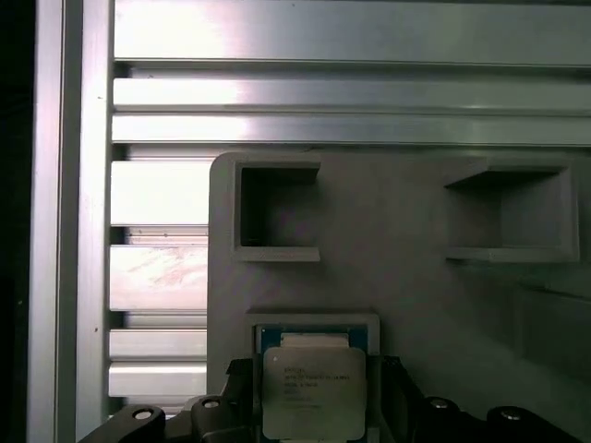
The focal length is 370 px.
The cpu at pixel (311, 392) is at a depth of 15 cm.
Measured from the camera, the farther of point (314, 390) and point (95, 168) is point (95, 168).
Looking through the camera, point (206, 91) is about 18 cm away.
